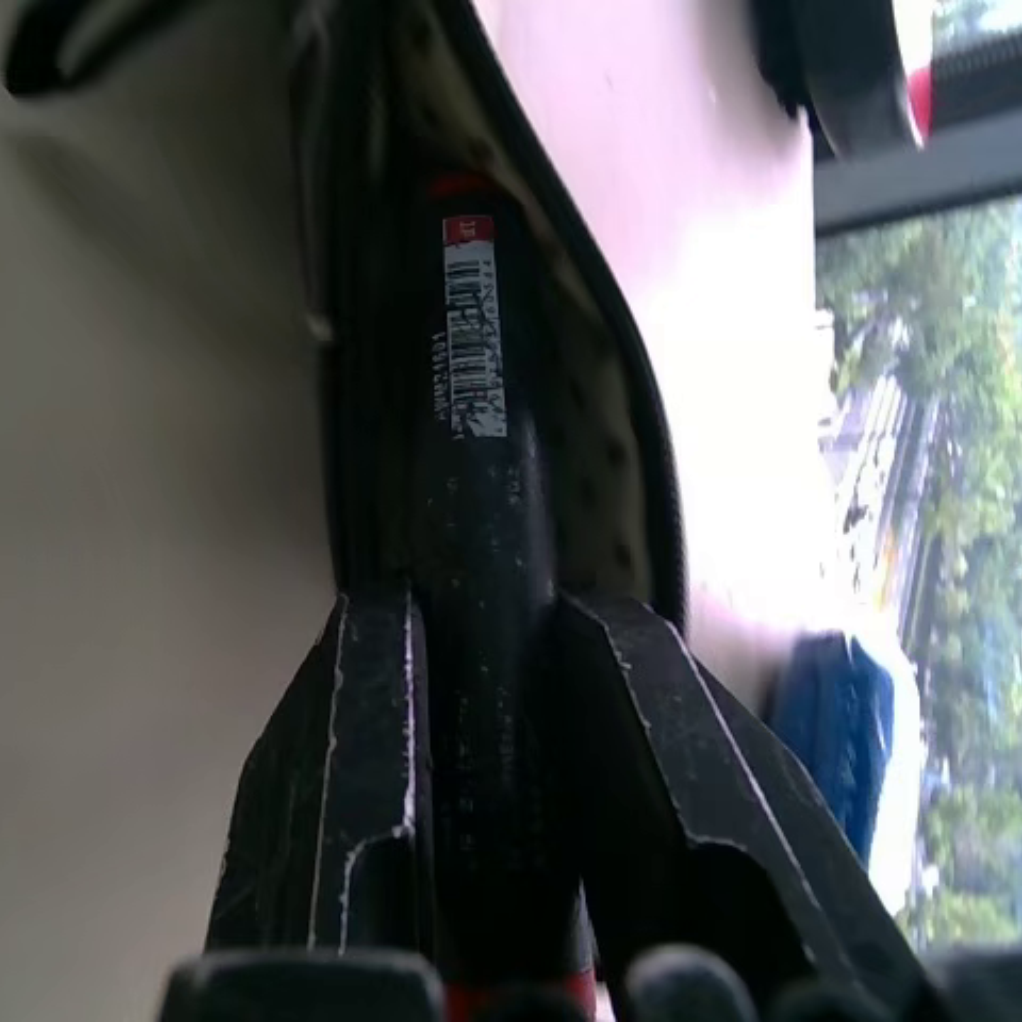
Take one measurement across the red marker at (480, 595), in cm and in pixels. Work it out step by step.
Physical size: about 1.5 cm
Opposite edges: (419, 599), (553, 592)
Size in the image = sqrt((553 - 419)^2 + (599 - 592)^2) = 134 px
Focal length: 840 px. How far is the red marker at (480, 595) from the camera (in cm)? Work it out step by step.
Depth = focal length * physical size / size in the image = 840 * 1.5 / 134 = 9.4 cm
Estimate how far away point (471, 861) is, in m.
0.077
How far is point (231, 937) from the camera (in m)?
0.056
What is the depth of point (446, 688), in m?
0.084
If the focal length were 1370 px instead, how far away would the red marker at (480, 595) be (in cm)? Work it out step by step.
Depth = focal length * physical size / size in the image = 1370 * 1.5 / 134 = 15.3 cm
